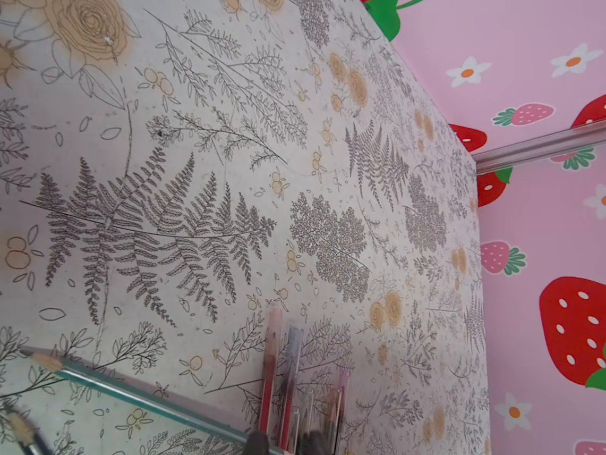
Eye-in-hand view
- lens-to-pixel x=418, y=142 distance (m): 0.515
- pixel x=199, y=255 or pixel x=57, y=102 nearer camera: pixel x=57, y=102
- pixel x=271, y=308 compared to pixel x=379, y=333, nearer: pixel x=271, y=308
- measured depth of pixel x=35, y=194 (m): 0.156
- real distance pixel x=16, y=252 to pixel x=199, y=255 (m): 0.091
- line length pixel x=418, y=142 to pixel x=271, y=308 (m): 0.360
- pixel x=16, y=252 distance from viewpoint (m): 0.147
